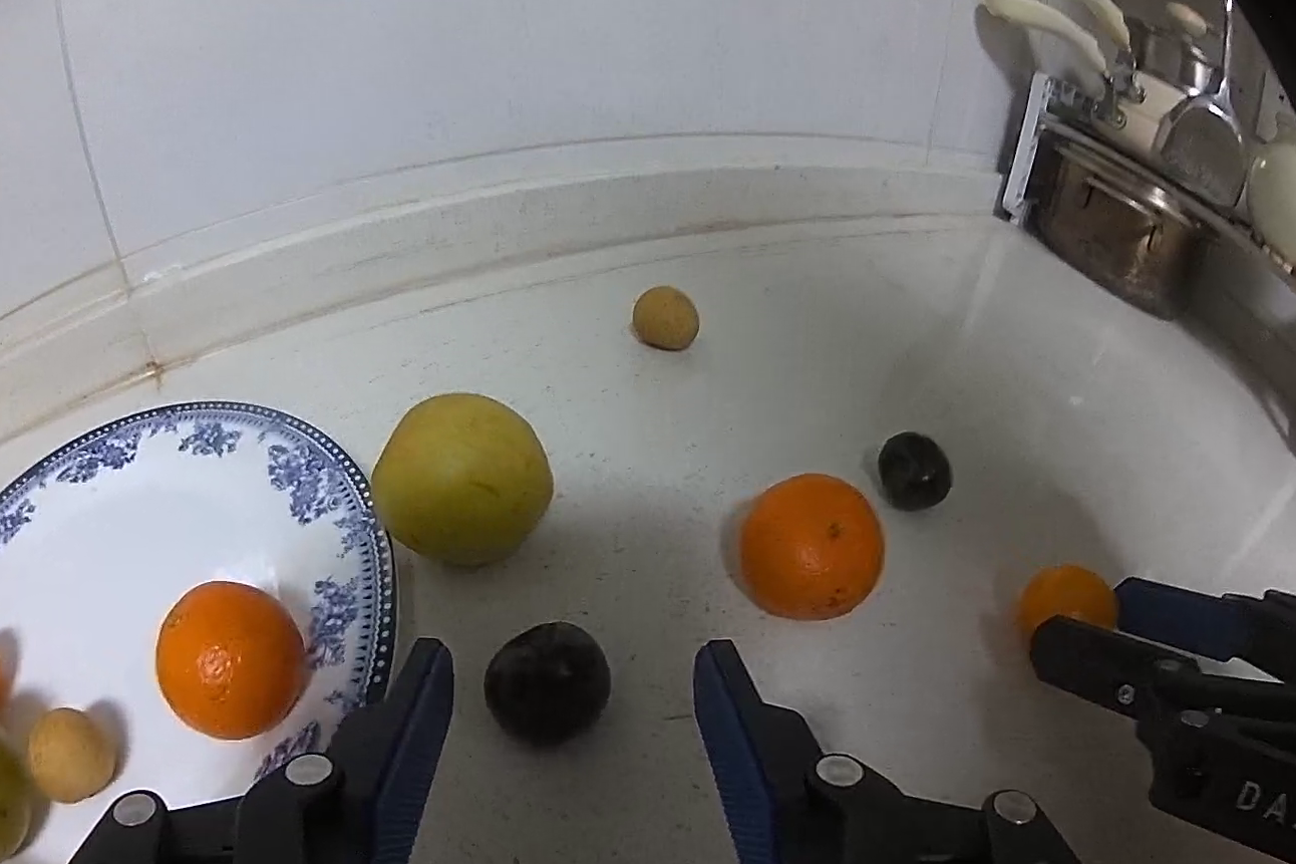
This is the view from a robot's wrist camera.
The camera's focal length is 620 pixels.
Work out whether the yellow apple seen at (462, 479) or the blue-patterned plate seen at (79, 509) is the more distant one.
Farther: the blue-patterned plate
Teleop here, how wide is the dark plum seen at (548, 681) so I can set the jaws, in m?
About 0.030 meters, judging by the image.
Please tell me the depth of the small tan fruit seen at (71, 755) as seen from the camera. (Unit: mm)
Close to 109 millimeters.
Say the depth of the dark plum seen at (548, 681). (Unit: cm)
It's 13.2 centimeters away.
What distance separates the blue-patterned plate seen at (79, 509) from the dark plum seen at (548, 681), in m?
The distance is about 0.202 meters.
